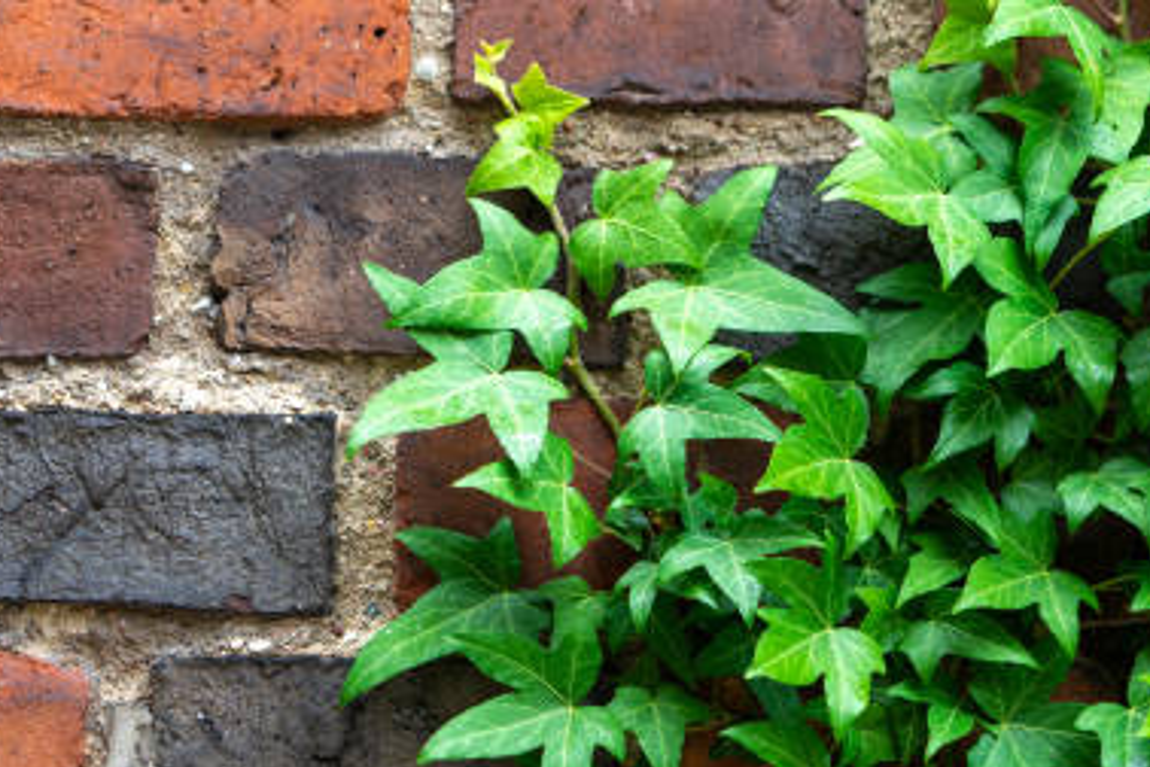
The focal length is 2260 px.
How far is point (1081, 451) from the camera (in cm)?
110.9
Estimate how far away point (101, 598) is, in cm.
110.3
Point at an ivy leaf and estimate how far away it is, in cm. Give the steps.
Location: (734, 305)
Edge pixels: (613, 308), (850, 311)
Size in pixels = √((850 - 613)² + (311 - 308)²) = 237 px
True size ≈ 11.3 cm
Depth = focal length · true size / size in pixels = 2260 · 11.3 / 237 = 107.8 cm
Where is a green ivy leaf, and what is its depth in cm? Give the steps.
Location: (448, 604)
Edge pixels: (342, 692), (518, 552)
Size in pixels = √((518 - 342)² + (692 - 552)²) = 225 px
True size ≈ 10.9 cm
Depth = focal length · true size / size in pixels = 2260 · 10.9 / 225 = 109.5 cm
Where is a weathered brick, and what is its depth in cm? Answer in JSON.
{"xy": [117, 509], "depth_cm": 110.8}
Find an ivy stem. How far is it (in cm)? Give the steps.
Location: (573, 339)
Edge pixels: (552, 205), (613, 436)
Size in pixels = √((613 - 552)² + (436 - 205)²) = 239 px
True size ≈ 11.8 cm
Depth = focal length · true size / size in pixels = 2260 · 11.8 / 239 = 111.6 cm
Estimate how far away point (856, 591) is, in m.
1.057
